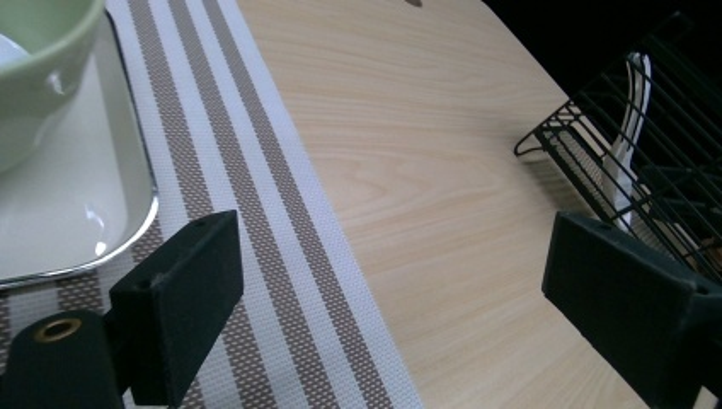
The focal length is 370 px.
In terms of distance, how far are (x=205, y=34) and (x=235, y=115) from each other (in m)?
0.068

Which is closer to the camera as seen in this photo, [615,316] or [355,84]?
[615,316]

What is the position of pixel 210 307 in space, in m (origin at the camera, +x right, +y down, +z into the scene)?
(-0.032, 0.022, 0.077)

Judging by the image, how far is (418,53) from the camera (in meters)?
0.372

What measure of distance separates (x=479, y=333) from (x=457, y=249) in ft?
0.169

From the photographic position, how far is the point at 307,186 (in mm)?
198

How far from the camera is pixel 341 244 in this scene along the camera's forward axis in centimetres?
18.7

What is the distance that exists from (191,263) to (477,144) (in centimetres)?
29.5

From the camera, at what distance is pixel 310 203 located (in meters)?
0.193

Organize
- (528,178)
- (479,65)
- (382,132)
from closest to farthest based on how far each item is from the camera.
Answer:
(382,132)
(528,178)
(479,65)

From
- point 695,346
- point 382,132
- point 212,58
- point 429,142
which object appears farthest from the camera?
point 429,142

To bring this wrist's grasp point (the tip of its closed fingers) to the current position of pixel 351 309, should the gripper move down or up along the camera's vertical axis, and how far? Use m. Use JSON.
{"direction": "down", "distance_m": 0.040}

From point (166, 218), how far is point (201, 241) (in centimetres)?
9.1

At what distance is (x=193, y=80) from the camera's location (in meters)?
0.202

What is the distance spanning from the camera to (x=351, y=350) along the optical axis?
0.517 feet

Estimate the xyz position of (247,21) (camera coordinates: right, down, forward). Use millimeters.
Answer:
(-80, -129, 259)

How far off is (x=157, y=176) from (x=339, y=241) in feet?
0.289

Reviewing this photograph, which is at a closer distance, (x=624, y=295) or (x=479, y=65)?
(x=624, y=295)

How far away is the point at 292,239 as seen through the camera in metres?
0.175

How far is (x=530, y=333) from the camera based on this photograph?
219 mm

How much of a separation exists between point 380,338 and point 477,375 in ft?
0.185

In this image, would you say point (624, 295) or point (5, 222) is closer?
point (624, 295)

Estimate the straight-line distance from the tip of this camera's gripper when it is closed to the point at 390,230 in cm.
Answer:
9.7

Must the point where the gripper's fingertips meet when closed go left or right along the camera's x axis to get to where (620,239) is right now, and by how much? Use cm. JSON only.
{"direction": "right", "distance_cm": 4.7}

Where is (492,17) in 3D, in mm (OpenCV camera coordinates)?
(217, -307, 604)

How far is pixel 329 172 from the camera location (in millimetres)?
212

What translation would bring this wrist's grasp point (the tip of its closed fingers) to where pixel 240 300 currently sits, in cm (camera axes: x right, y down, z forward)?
(-5.7, 3.1, 3.3)
